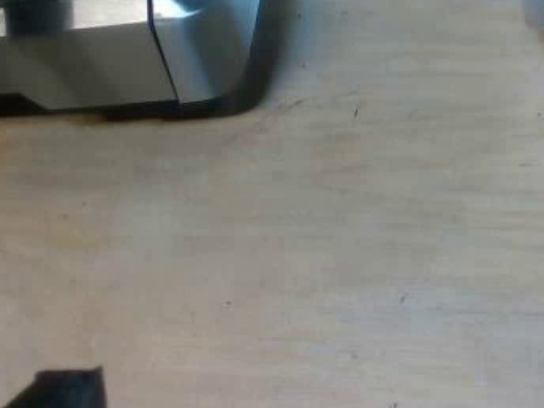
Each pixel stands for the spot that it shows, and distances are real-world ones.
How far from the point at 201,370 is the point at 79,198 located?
0.316 feet

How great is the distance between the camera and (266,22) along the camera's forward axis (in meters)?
0.398

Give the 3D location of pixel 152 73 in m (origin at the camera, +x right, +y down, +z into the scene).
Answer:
(-0.044, -0.048, 0.360)

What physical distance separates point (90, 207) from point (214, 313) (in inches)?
2.96

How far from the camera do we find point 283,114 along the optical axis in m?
0.368

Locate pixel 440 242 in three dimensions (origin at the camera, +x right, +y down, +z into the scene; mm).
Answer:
(56, 13, 317)

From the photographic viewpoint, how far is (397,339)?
303 mm

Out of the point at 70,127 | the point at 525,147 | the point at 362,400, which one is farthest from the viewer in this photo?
the point at 70,127

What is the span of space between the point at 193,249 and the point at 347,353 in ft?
0.241

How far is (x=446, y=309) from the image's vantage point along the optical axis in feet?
0.996

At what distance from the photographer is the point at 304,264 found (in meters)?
0.329

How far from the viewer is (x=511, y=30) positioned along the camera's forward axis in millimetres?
355

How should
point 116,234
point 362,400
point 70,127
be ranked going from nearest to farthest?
point 362,400, point 116,234, point 70,127

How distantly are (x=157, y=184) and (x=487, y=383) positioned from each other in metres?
0.150

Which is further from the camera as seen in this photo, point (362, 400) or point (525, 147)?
point (525, 147)

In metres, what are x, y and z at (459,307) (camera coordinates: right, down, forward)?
(0.059, 0.033, 0.302)

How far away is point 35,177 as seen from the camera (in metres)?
0.392

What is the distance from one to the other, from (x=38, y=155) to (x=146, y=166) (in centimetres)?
5.1

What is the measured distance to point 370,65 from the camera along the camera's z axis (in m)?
0.367

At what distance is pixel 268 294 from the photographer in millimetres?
327

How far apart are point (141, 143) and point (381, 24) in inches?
4.15

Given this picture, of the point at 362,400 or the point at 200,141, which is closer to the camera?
the point at 362,400
